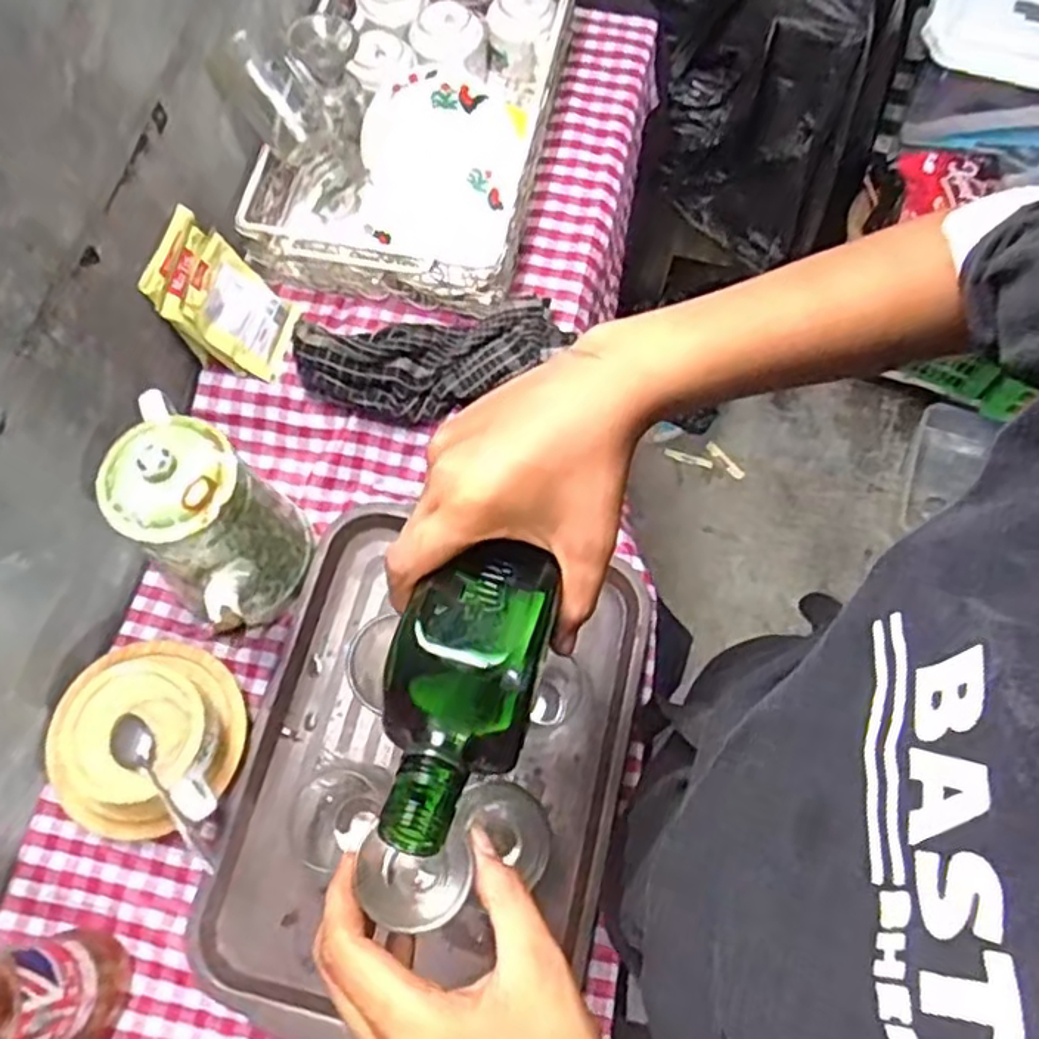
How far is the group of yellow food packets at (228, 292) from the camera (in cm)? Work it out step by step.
Opposite edges: (155, 249), (283, 366)
Actual size ≈ 15.9 cm
Size in pixels = sqrt((283 - 155)^2 + (366 - 249)^2) = 173 px
Focal length ≈ 830 px
Distance from the camera = focal length * actual size / size in pixels = 830 * 15.9 / 173 = 76.3 cm
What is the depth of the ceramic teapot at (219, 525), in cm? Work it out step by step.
Opposite edges: (121, 435), (290, 604)
Actual size ≈ 19.0 cm
Size in pixels = sqrt((290 - 121)^2 + (604 - 435)^2) = 239 px
Distance from the camera = focal length * actual size / size in pixels = 830 * 19.0 / 239 = 66.0 cm
